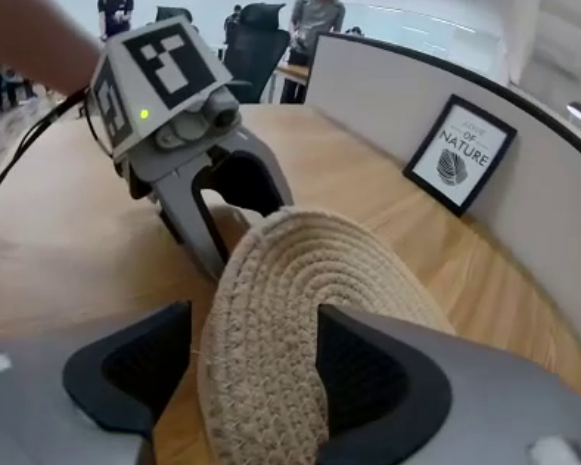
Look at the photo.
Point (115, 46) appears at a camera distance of 78mm.
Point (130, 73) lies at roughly 90mm from the camera.
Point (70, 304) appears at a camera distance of 143mm.
